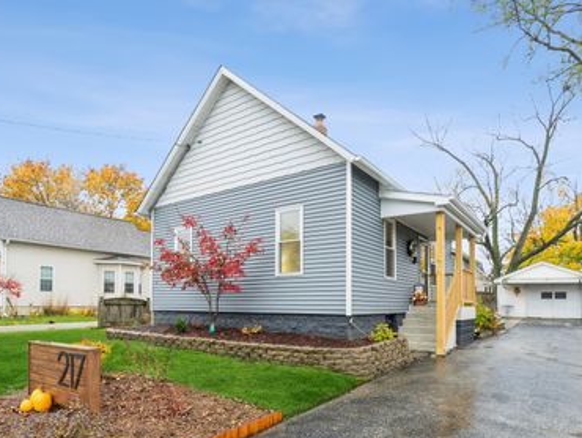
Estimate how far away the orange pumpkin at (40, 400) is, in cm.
503.3
